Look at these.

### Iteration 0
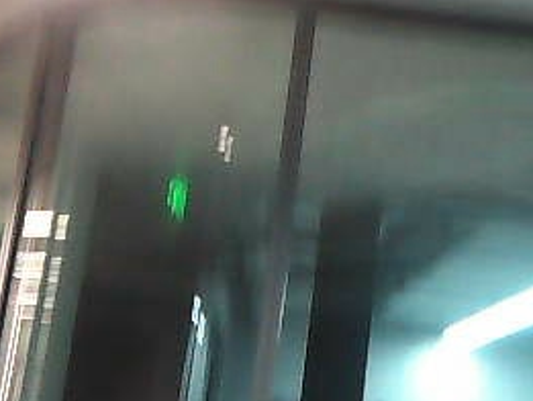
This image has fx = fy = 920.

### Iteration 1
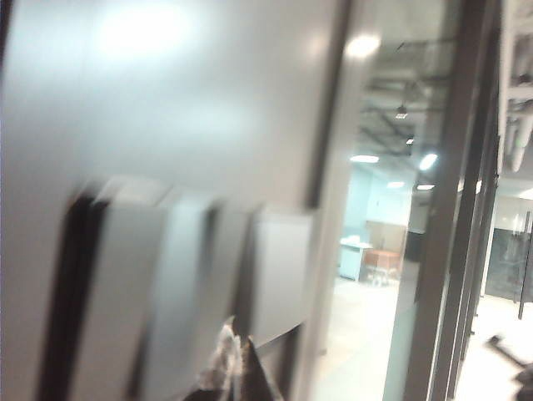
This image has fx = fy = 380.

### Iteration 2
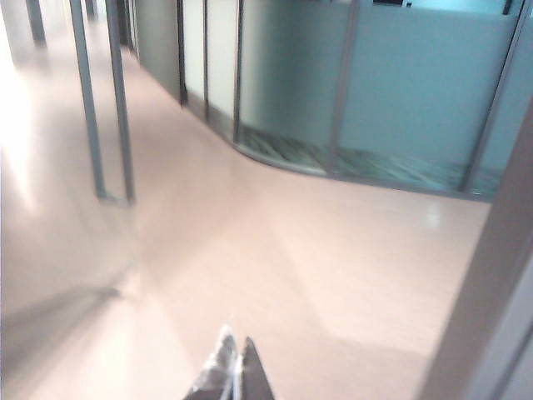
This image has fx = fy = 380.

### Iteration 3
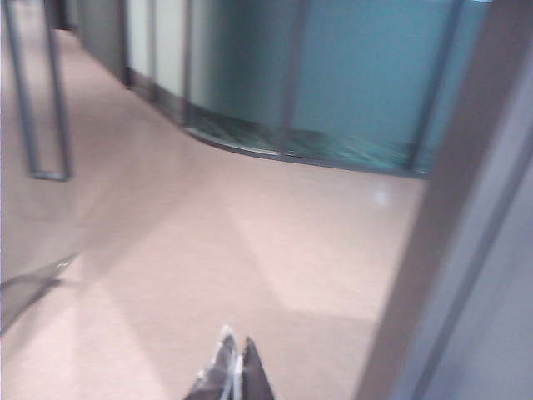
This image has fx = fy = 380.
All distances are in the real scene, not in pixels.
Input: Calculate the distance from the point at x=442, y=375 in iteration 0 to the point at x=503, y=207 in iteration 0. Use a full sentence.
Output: The straight-line distance between the point at x=442, y=375 in iteration 0 and the point at x=503, y=207 in iteration 0 is 0.52 metres.
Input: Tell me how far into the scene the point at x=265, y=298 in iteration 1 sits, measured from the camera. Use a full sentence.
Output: The camera is separated from the point at x=265, y=298 in iteration 1 by 0.23 metres.
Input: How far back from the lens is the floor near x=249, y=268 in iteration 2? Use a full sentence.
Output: From the lens, the floor near x=249, y=268 in iteration 2 is about 1.72 metres away.
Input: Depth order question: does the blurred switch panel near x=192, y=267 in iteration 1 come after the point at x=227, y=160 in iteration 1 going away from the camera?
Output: no
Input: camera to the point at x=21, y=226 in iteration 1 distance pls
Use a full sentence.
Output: The range from the camera to the point at x=21, y=226 in iteration 1 is 0.11 metres.
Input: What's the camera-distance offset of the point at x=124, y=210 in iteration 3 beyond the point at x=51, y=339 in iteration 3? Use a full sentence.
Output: The depth gap between the point at x=51, y=339 in iteration 3 and the farther point at x=124, y=210 in iteration 3 is 0.72 metres.
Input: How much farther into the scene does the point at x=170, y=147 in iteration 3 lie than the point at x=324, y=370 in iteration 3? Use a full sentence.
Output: The difference in camera distance, the point at x=170, y=147 in iteration 3 minus the point at x=324, y=370 in iteration 3, is 1.53 metres.
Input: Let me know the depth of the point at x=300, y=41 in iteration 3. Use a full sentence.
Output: The range from the camera to the point at x=300, y=41 in iteration 3 is 2.52 metres.
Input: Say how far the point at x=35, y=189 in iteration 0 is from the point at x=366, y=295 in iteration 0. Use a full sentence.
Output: The distance separating the point at x=35, y=189 in iteration 0 and the point at x=366, y=295 in iteration 0 is roughly 1.08 metres.
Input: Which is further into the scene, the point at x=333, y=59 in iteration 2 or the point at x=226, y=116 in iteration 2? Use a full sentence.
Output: As for the point at x=333, y=59 in iteration 2 and the point at x=226, y=116 in iteration 2, the farther away is the point at x=226, y=116 in iteration 2.
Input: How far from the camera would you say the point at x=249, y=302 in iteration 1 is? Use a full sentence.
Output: Measured from the camera, the point at x=249, y=302 in iteration 1 is 0.22 metres away.
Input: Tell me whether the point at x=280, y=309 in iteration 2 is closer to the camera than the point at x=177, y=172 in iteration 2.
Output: yes
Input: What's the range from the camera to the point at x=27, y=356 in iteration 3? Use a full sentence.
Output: Measured from the camera, the point at x=27, y=356 in iteration 3 is 1.09 metres away.
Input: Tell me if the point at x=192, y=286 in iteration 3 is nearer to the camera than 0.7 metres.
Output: no
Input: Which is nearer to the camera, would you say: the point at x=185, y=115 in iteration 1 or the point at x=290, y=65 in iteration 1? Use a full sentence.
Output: Of the two, the point at x=185, y=115 in iteration 1 and the point at x=290, y=65 in iteration 1, the one nearest the camera is the point at x=185, y=115 in iteration 1.
